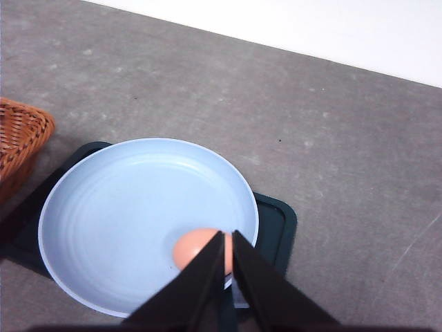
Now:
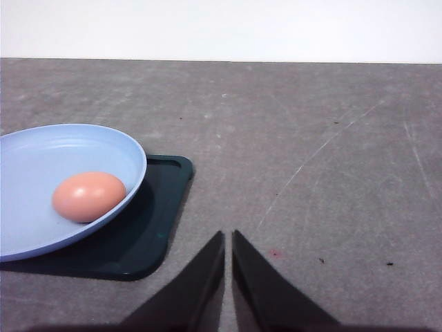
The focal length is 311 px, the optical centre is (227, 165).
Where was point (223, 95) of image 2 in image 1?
[324, 115]
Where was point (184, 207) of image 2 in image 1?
[288, 273]
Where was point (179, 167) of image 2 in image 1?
[284, 218]
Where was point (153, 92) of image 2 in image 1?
[250, 93]
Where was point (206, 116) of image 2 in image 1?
[306, 143]
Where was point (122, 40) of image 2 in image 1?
[222, 13]
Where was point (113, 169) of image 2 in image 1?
[219, 207]
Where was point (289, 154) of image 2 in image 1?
[397, 224]
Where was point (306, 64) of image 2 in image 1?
[418, 86]
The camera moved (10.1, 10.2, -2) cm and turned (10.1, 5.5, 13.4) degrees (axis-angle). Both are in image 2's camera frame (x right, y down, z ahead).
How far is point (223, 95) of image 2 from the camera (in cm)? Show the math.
Match in image 1: (324, 115)
Lens distortion: small
With the camera's turn undone = (324, 115) rotated by (-10.1, -5.5, -13.4) degrees = (284, 154)
Shift in x = 284 - 223 = 61 px
Pixels from centre = 284 - 227 = 57 px
Depth = (focal length * move right - pixels from centre * move ahead) / shift = (311 * 10.1 - 57 * (-2)) / 61 = (3141.1 - (-114)) / 61 = 3255.1 / 61 = 53.4 cm
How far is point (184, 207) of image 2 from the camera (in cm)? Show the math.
Match in image 1: (288, 273)
Lens distortion: small
With the camera's turn undone = (288, 273) rotated by (-10.1, -5.5, -13.4) degrees = (292, 321)
Shift in y = 321 - 207 = 114 px
Pixels from centre = 321 - 165 = 156 px
Depth = (focal length * move down - pixels from centre * move ahead) / shift = (311 * 10.2 - 156 * (-2)) / 114 = (3172.2 - (-312)) / 114 = 3484.2 / 114 = 30.6 cm
